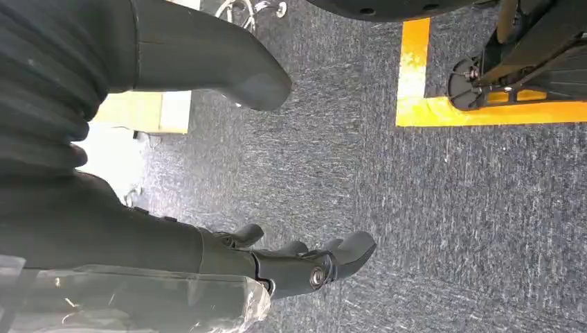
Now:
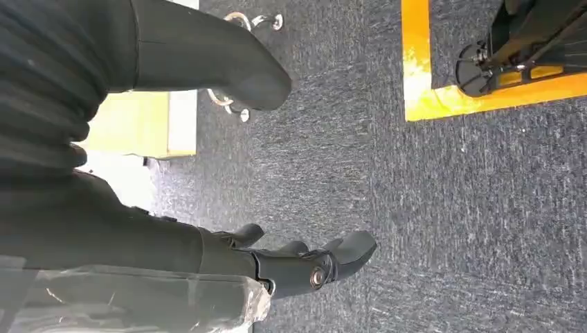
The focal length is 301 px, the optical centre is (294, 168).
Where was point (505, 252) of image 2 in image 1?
[473, 260]
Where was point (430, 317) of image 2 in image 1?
[397, 313]
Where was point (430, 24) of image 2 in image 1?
[430, 33]
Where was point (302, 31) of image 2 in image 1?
[305, 22]
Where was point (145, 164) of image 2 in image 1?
[135, 137]
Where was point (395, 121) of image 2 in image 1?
[386, 124]
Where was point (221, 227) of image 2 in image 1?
[208, 209]
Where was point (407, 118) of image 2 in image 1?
[397, 123]
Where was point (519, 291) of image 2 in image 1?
[480, 297]
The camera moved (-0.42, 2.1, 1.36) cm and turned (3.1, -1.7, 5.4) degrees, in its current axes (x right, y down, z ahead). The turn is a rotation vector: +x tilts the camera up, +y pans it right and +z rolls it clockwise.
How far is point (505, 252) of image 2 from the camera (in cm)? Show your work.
In image 1: (473, 260)
Lens distortion: small
Corrected for the turn = (473, 260) rotated by (-3.1, 1.7, -5.4) degrees = (497, 262)
Shift in y = 262 − 252 = 10 px
Pixels from centre = 262 − 168 = 94 px
Depth = (focal length × move down − pixels from centre × move ahead) ÷ shift = (301 × 2.1 − 94 × 1.36) ÷ 10 = (632.1 − 127.84) ÷ 10 = 504.26 ÷ 10 = 50.4 cm
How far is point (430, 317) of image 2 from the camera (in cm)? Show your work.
In image 1: (397, 313)
Lens distortion: small
Corrected for the turn = (397, 313) rotated by (-3.1, 1.7, -5.4) degrees = (425, 324)
Shift in y = 324 − 317 = 7 px, too small to triangulate
Depth ≈ 58.3 cm
